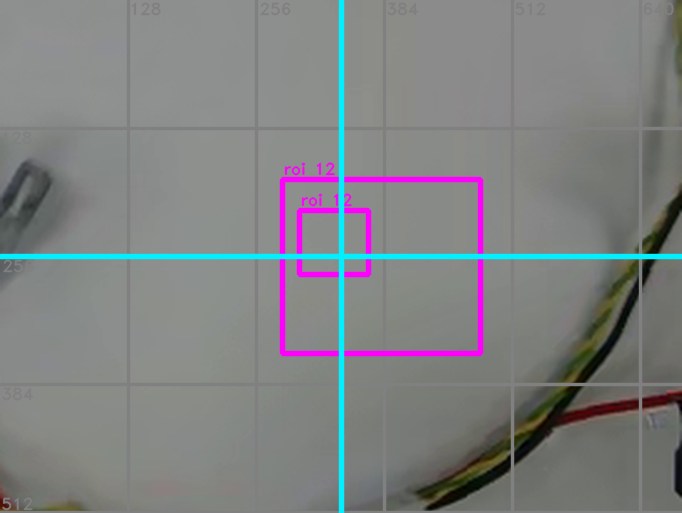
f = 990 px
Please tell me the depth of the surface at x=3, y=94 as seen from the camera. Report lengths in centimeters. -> 15.3 cm
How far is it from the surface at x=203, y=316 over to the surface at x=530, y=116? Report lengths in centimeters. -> 7.1 cm
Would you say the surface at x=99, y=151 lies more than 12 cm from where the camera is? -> Yes
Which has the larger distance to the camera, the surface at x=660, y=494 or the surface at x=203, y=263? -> The surface at x=660, y=494
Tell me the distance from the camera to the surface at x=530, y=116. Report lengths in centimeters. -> 18.5 cm
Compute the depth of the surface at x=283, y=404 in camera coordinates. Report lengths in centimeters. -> 17.2 cm
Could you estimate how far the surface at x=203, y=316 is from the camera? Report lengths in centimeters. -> 16.6 cm
